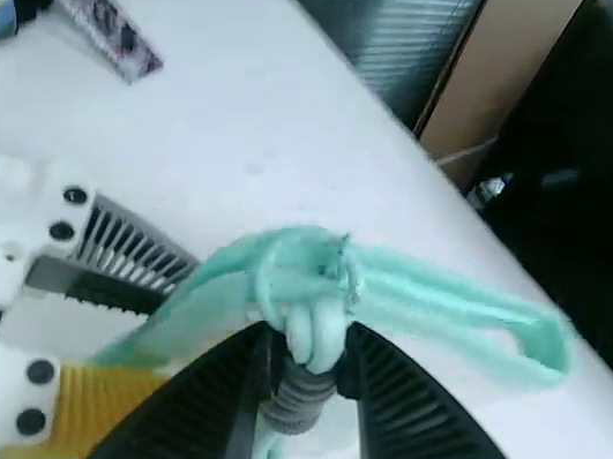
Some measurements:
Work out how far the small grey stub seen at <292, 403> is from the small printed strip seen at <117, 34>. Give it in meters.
0.430 meters.
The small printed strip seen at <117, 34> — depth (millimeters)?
467 millimeters.
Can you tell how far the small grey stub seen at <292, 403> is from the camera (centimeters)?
13.0 centimeters.
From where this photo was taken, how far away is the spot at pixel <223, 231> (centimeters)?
40.8 centimeters.
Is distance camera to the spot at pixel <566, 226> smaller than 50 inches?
Yes.
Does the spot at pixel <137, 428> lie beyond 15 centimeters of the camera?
No.
